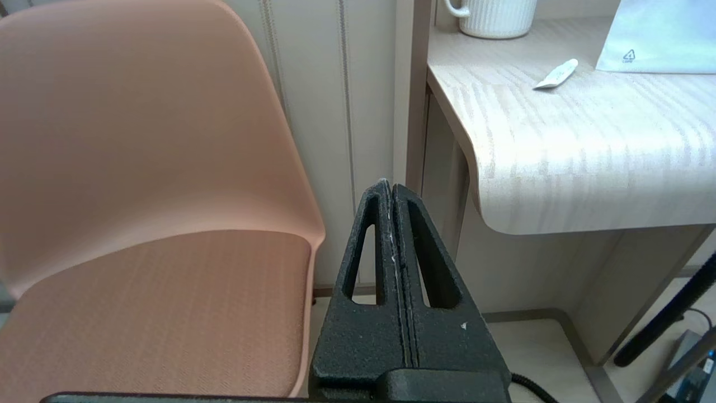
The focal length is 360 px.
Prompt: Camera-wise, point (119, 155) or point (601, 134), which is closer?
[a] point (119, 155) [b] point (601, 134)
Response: b

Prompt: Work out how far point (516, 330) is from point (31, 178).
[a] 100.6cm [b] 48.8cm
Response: a

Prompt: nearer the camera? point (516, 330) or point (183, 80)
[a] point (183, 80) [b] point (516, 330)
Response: a

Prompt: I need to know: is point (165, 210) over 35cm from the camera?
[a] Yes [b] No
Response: a

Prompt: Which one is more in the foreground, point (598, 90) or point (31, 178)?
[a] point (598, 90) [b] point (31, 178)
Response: a

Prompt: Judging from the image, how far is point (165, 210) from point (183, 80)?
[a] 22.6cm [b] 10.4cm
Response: a

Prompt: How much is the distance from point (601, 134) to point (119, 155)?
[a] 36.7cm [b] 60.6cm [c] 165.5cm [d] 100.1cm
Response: b

